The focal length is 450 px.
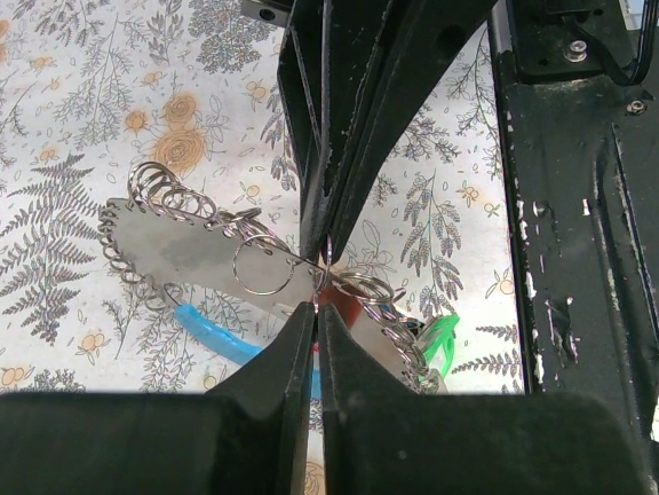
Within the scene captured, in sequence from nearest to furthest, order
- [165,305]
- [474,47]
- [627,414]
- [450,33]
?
1. [450,33]
2. [627,414]
3. [165,305]
4. [474,47]

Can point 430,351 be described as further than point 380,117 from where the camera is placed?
Yes

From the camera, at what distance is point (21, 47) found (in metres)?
0.43

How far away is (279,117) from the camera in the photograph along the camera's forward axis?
33.5cm

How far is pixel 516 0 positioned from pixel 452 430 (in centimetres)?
37.3

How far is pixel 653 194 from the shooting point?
0.838ft

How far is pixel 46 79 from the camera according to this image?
40.5 cm

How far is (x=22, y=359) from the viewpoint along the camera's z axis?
0.29 meters

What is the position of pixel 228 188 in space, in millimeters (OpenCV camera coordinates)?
(-72, -42, 318)

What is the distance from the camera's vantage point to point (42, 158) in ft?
1.20

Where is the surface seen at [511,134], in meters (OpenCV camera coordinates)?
(0.119, -0.073, 0.291)

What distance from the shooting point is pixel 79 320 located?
11.69 inches

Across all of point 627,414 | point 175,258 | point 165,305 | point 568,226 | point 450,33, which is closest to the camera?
point 450,33

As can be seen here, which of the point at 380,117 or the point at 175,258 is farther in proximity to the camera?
the point at 175,258

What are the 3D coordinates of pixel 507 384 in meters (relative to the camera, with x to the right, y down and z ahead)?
(0.094, 0.072, 0.233)

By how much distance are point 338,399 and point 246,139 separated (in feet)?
0.95

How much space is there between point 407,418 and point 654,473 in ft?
0.81

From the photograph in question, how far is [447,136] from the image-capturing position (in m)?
0.30

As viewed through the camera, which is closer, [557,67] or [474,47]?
[557,67]

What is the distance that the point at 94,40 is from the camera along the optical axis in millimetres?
414

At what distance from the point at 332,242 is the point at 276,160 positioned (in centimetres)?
18.3

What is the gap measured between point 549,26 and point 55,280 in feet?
1.29

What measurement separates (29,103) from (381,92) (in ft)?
1.32
